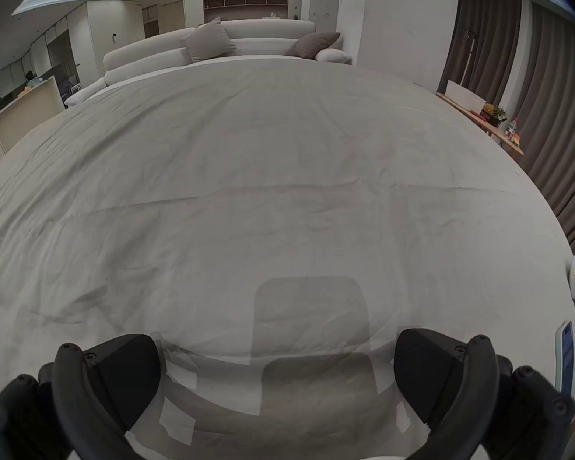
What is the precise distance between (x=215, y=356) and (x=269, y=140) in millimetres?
161

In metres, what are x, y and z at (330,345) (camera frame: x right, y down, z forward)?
(0.019, 0.050, 0.081)

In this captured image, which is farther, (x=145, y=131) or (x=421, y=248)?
(x=145, y=131)

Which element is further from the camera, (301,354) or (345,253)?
(345,253)

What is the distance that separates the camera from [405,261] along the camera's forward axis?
0.351ft

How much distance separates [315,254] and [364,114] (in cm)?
22.1

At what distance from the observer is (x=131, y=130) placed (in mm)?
185

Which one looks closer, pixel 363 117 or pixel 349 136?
pixel 349 136

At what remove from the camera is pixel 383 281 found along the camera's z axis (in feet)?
0.33

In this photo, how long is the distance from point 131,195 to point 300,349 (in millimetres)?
145

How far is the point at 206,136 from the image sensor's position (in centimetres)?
16.9

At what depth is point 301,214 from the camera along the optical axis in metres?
0.12

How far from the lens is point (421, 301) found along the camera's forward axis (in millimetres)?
93

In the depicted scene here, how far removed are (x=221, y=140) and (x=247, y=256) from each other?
0.12 meters

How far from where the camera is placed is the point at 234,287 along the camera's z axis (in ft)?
0.31

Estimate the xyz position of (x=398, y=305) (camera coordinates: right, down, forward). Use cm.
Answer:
(5.6, 3.7, 9.2)

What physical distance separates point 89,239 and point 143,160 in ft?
0.27

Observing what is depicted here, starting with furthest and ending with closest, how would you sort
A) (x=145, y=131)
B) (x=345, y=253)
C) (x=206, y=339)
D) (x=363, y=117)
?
(x=363, y=117), (x=145, y=131), (x=345, y=253), (x=206, y=339)

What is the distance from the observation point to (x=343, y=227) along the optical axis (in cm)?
11.8

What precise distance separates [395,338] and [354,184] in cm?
10.1

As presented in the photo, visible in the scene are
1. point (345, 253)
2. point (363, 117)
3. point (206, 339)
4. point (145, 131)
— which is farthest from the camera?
point (363, 117)

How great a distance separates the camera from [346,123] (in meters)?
0.20

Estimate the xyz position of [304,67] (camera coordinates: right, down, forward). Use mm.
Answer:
(51, -425, 445)
